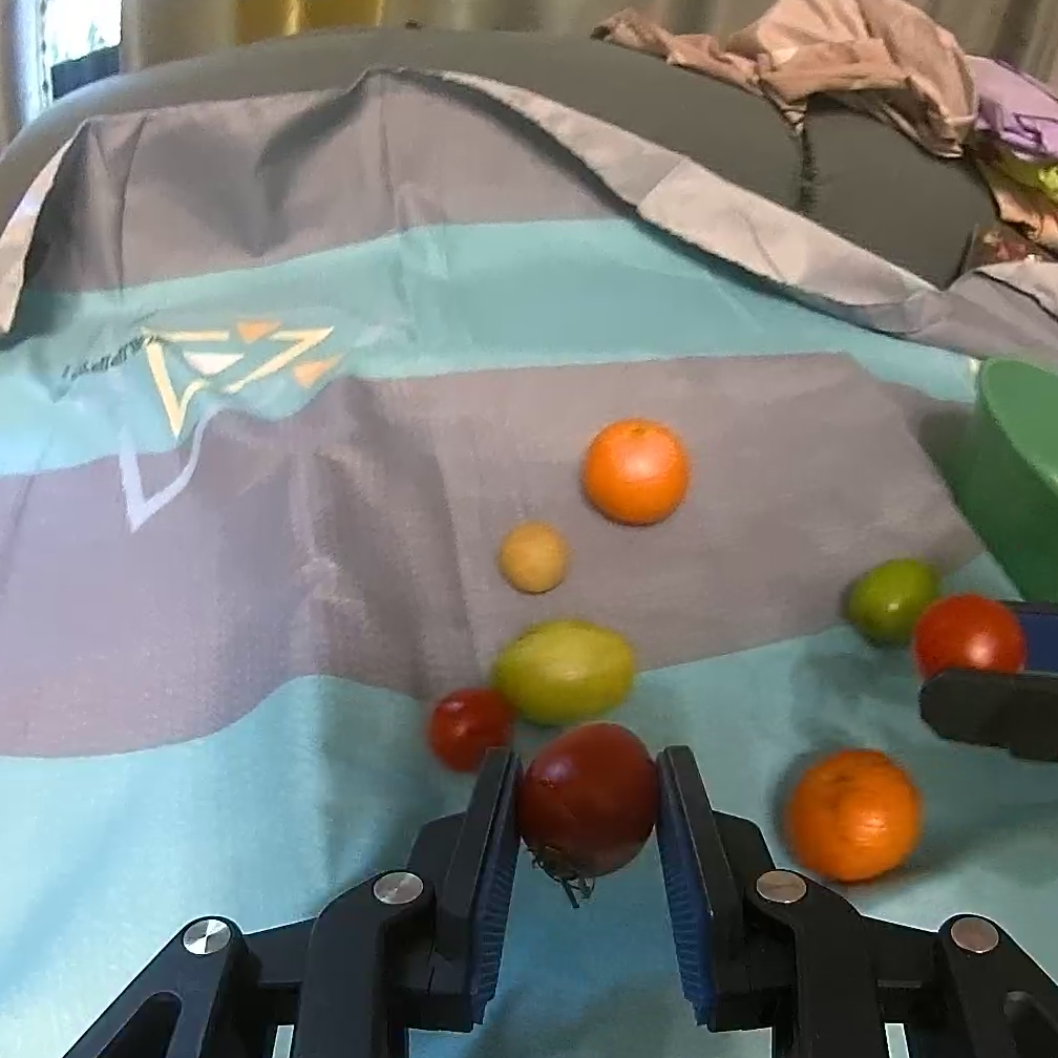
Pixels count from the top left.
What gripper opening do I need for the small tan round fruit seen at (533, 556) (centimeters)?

Around 2.7 cm

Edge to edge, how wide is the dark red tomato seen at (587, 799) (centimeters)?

Around 2.8 cm

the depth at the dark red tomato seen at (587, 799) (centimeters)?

Around 10.5 cm

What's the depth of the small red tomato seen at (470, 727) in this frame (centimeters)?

Around 18.6 cm

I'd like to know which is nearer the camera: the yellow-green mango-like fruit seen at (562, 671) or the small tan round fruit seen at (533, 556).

The yellow-green mango-like fruit

